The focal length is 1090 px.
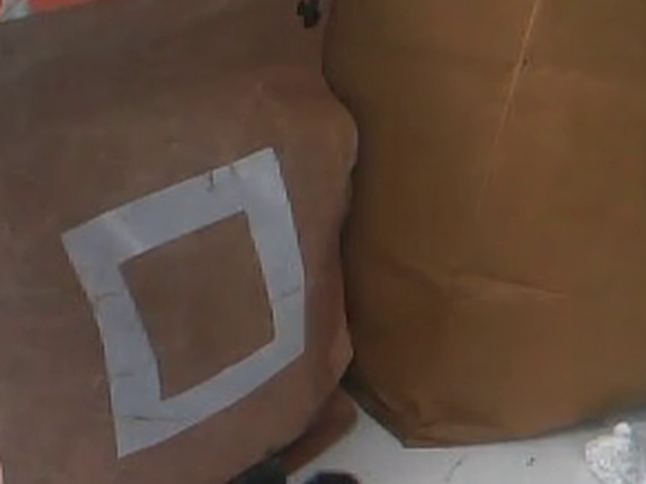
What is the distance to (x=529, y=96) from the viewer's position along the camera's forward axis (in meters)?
0.283

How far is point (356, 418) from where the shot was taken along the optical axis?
34.9 centimetres

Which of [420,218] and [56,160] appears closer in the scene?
[56,160]

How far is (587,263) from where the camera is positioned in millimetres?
311

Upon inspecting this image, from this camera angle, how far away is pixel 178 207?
26.0 cm

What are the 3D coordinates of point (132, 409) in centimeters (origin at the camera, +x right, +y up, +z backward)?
(-4.6, -4.0, -25.9)

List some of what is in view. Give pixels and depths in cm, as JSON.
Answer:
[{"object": "pouch", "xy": [134, 243], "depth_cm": 25.1}]

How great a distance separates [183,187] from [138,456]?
0.067m

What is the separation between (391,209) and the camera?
313 millimetres

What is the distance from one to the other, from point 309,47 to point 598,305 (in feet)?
0.370

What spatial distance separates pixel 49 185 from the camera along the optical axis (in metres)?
0.235

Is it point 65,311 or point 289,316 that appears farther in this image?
point 289,316

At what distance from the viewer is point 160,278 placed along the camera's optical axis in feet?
0.845

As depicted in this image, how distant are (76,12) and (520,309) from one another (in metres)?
0.157

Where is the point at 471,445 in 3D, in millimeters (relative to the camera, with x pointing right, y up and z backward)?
(46, -64, -343)

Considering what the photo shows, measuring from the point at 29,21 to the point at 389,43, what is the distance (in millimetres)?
102

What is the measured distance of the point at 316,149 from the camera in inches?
11.35
